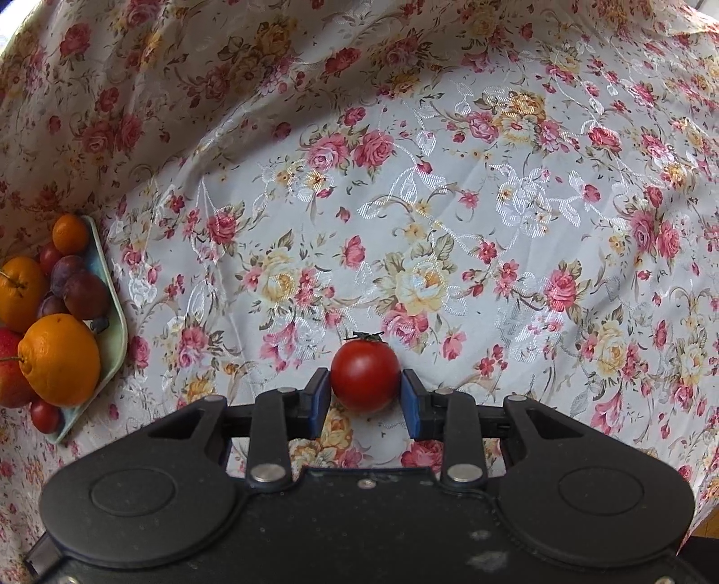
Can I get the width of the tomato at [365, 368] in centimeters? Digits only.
3.0
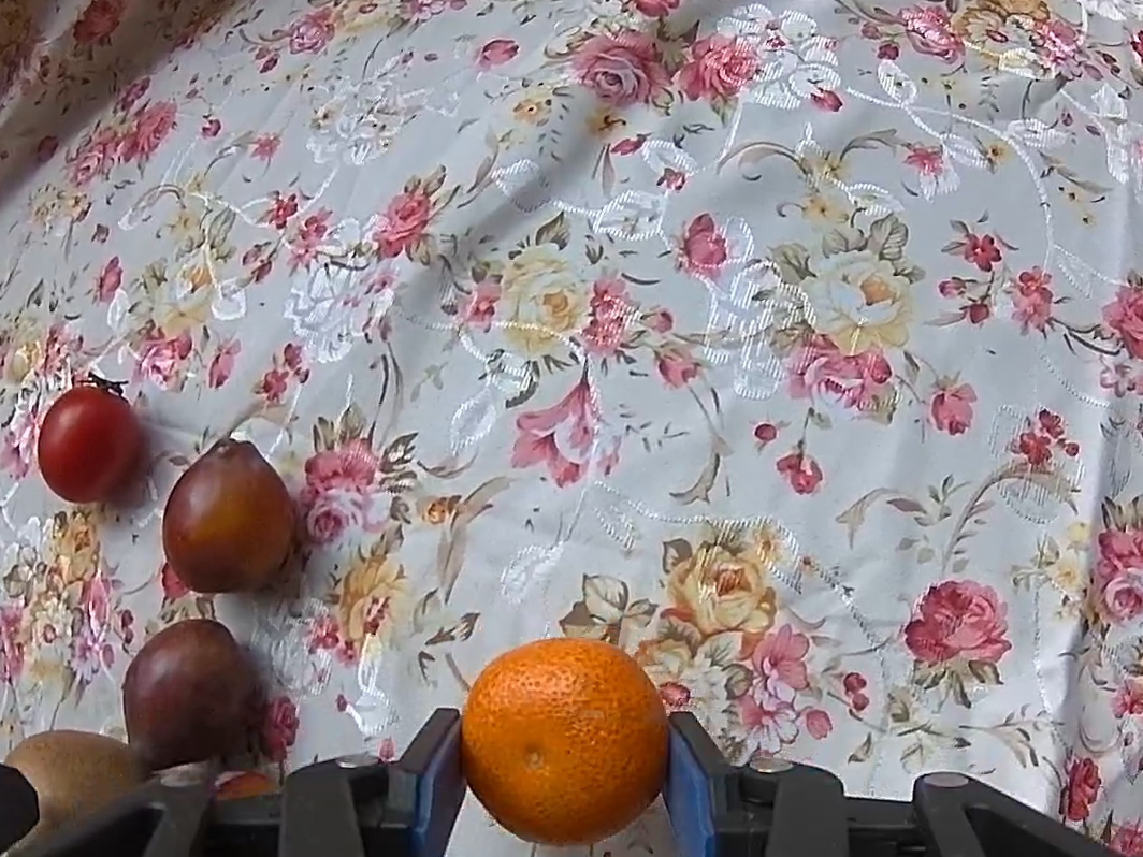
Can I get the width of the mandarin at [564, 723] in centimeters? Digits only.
3.3
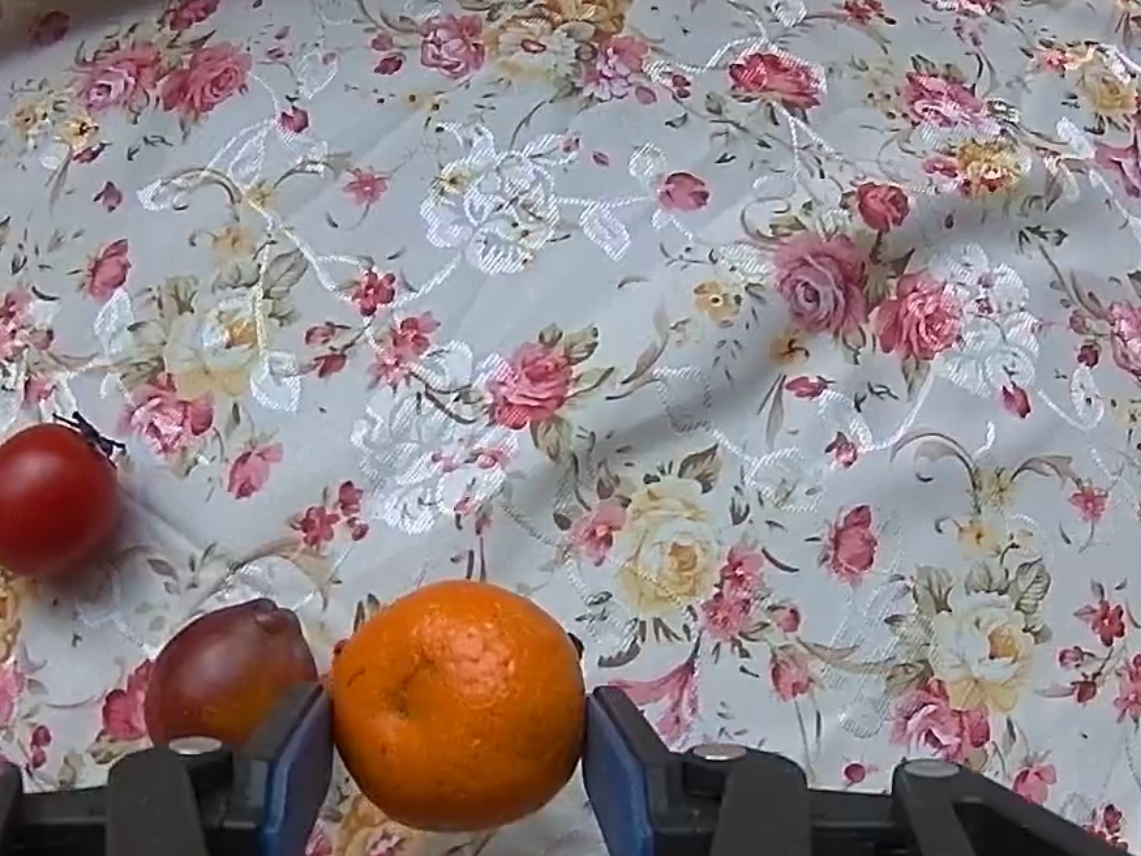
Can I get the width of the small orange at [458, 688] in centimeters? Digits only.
3.3
